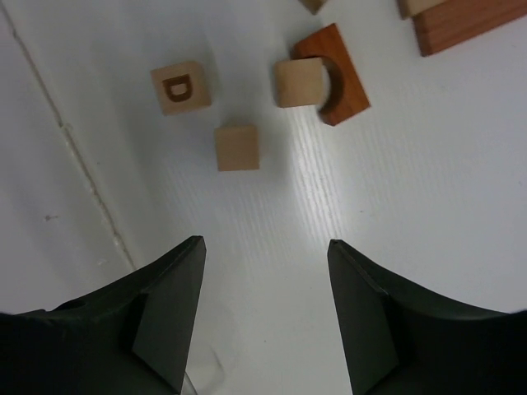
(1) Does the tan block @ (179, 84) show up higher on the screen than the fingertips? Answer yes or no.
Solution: Yes
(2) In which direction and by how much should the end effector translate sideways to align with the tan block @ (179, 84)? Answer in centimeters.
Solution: Left 5.5 centimeters
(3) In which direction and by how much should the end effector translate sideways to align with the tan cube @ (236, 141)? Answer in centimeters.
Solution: Left 1.9 centimeters
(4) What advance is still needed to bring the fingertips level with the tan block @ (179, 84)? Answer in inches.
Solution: 4.6 inches
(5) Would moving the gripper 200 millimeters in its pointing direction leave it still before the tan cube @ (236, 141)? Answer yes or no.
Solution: No
